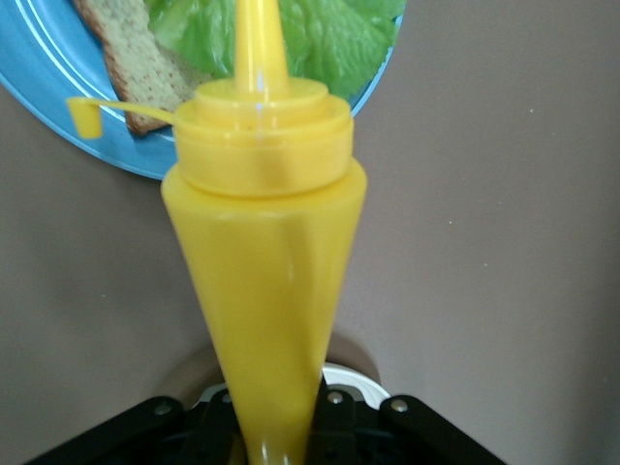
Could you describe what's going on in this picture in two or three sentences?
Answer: A yellow squeeze bottle with a pointed nozzle stands out in front of a plain grey-brown surface, with black gripper parts around its lower end. Behind it, at the top left, is a blue plate holding a slice of bread and a green lettuce leaf.
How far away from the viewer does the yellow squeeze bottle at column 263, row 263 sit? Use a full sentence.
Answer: The depth at the yellow squeeze bottle at column 263, row 263 is 7.8 cm.
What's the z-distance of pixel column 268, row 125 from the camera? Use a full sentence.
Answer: Pixel column 268, row 125 has a depth from the camera of 7.6 cm.
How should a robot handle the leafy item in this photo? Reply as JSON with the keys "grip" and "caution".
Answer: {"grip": "light pinch near an edge", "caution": "the leaf is soft and can tear or bruise if squeezed hard"}
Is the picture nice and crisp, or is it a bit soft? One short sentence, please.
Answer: It is a bit soft, with slightly blurry details and rather dull lighting.
